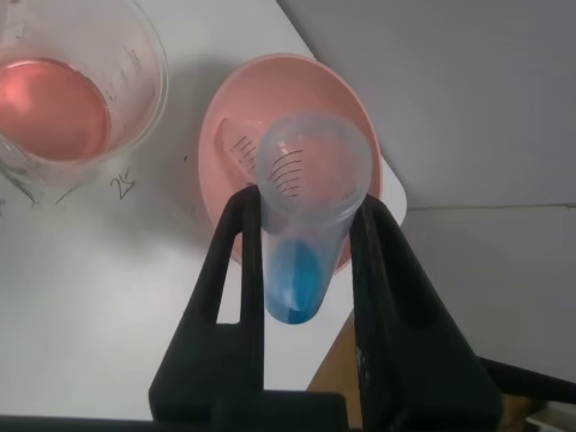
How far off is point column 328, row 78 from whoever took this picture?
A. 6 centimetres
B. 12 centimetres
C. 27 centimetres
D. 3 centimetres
C. 27 centimetres
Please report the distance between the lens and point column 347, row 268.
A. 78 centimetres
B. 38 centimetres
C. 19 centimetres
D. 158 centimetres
B. 38 centimetres
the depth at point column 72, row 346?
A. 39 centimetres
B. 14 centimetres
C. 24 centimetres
C. 24 centimetres
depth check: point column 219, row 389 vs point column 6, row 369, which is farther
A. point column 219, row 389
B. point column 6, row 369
B. point column 6, row 369
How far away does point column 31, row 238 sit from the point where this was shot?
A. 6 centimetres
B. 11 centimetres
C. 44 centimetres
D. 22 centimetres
D. 22 centimetres
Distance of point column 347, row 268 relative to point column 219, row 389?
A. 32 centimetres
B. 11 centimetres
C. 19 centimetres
A. 32 centimetres
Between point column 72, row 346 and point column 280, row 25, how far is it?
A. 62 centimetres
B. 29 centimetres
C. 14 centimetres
B. 29 centimetres
